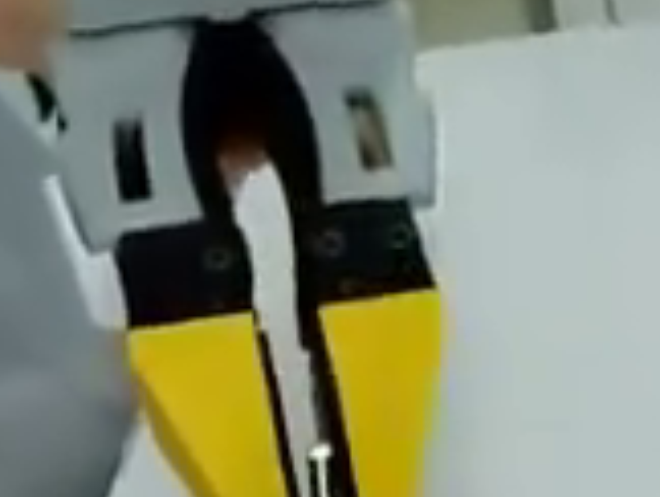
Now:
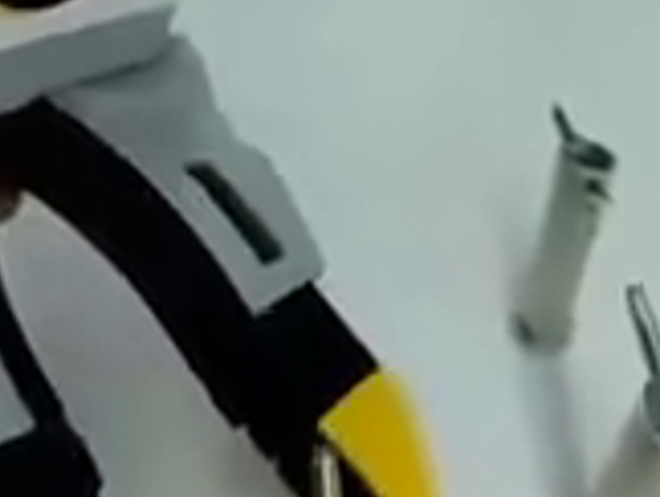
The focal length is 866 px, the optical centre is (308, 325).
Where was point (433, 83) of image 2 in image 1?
out of view
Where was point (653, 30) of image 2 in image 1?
out of view
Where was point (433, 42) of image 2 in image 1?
out of view
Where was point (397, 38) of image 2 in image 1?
out of view
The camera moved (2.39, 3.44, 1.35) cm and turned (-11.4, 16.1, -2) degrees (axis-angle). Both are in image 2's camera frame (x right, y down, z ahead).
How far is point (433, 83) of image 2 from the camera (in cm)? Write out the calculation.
Match in image 1: out of view, so can't triangulate
Depth ≈ 31.1 cm
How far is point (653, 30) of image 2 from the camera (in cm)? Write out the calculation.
Match in image 1: out of view, so can't triangulate
Depth ≈ 33.8 cm
